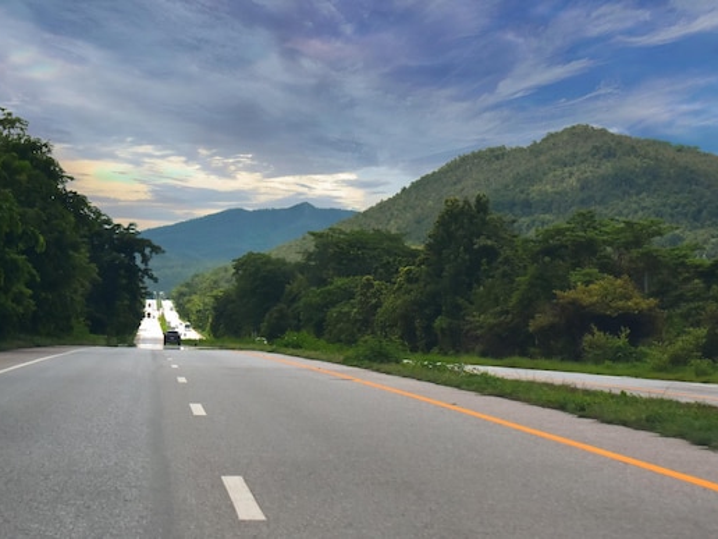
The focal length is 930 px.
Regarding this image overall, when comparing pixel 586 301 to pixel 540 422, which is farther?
pixel 586 301

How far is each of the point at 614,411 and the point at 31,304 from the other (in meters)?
41.0

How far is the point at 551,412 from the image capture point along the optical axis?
50.3 feet

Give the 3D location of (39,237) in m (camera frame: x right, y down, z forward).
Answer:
(-17.27, -1.73, 50.76)

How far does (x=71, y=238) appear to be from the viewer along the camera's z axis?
63.2m

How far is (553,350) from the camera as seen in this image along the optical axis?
5813 centimetres

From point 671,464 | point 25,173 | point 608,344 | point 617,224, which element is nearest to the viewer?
point 671,464

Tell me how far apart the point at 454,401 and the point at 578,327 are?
1643 inches

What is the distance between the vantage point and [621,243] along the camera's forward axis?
6739 centimetres

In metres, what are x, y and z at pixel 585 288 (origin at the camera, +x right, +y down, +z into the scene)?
(13.85, 1.19, 56.45)

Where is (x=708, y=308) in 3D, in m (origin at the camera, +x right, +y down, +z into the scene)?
(19.97, 2.22, 52.39)

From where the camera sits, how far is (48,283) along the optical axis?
206ft

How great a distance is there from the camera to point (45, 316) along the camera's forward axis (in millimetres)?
62659

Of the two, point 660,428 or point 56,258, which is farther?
point 56,258

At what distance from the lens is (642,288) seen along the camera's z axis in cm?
6462

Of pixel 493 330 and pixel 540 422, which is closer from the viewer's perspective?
pixel 540 422

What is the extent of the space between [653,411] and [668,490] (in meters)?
6.20

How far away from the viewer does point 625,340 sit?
47.4 meters

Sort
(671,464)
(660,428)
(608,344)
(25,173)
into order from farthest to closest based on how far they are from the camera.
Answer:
(25,173), (608,344), (660,428), (671,464)

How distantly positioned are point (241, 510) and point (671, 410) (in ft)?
31.3

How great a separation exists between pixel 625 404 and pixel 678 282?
169 feet

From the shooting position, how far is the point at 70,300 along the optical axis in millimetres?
63745

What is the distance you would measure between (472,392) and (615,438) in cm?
789
